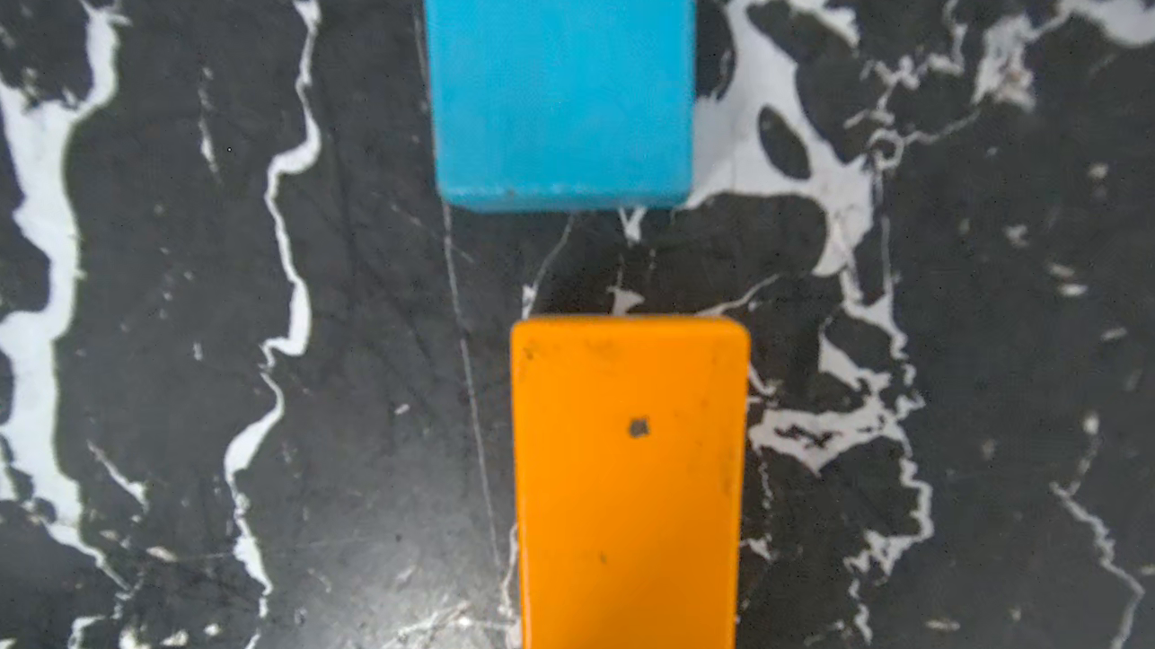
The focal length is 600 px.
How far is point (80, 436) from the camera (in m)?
0.093
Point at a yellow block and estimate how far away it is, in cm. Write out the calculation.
Pixel: (630, 390)
Edges: (524, 626), (733, 626)
Apparent size = 733 - 524 = 209 px
Actual size: about 2.5 cm
Depth = focal length * actual size / apparent size = 600 * 2.5 / 209 = 7.2 cm
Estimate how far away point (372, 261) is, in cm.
8.5
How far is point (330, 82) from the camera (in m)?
0.081
